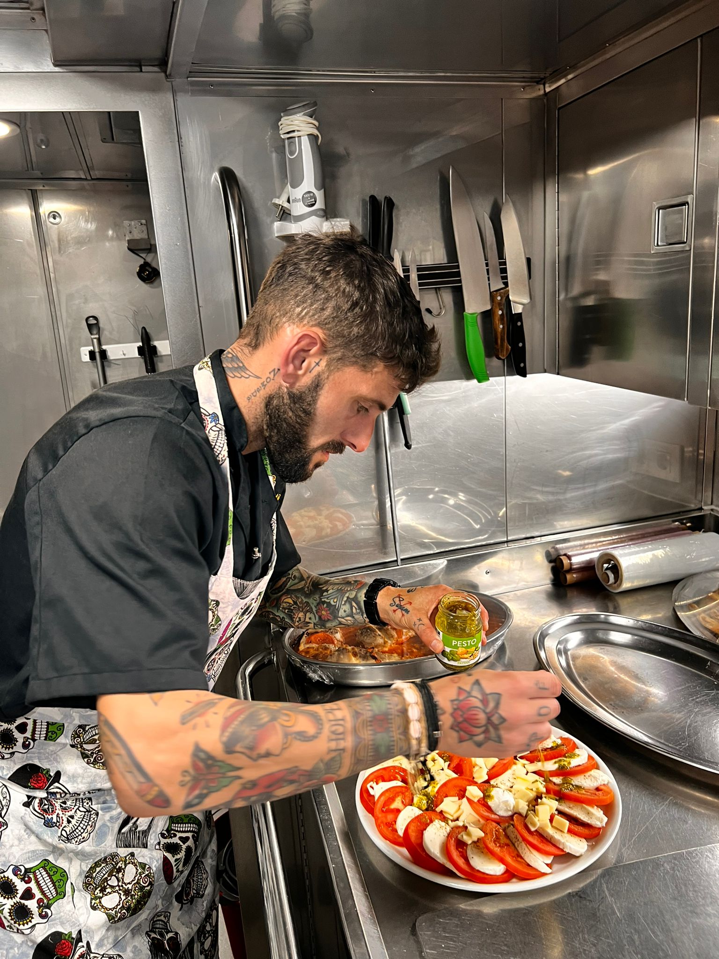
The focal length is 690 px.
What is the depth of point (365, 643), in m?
1.379
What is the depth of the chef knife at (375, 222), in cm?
158.9
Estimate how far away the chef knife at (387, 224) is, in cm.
159.3
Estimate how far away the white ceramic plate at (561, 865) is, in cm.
87.3
